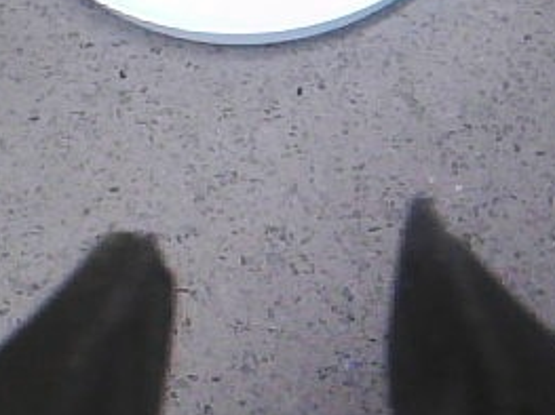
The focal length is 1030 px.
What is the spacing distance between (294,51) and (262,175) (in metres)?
0.05

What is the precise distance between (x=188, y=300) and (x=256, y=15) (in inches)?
4.06

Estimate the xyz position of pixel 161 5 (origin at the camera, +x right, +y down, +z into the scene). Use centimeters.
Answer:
(-4.1, -7.0, 35.6)

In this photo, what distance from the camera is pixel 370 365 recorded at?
30.7 centimetres

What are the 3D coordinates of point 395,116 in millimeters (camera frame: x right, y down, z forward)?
(39, -30, 342)

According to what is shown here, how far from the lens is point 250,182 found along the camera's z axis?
1.097 feet

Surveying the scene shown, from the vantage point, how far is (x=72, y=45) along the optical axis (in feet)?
1.18

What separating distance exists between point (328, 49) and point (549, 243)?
0.10 m

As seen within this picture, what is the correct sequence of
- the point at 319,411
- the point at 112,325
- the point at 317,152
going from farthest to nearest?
the point at 317,152 > the point at 319,411 > the point at 112,325

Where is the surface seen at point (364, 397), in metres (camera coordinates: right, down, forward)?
(0.025, 0.053, 0.304)

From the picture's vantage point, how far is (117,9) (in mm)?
342

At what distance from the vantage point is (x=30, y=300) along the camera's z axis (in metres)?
0.32

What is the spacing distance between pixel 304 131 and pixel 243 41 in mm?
38

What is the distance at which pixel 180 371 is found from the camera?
0.31 m

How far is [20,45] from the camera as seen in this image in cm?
36.2

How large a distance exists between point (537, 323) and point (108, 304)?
0.132ft

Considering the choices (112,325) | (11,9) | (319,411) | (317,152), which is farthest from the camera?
(11,9)

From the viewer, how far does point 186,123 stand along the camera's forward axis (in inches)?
13.59

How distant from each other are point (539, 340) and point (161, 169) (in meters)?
0.25

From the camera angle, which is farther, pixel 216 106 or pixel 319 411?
pixel 216 106

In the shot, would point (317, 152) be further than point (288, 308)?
Yes

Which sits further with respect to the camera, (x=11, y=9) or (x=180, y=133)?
(x=11, y=9)

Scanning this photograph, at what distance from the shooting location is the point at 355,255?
0.32 metres
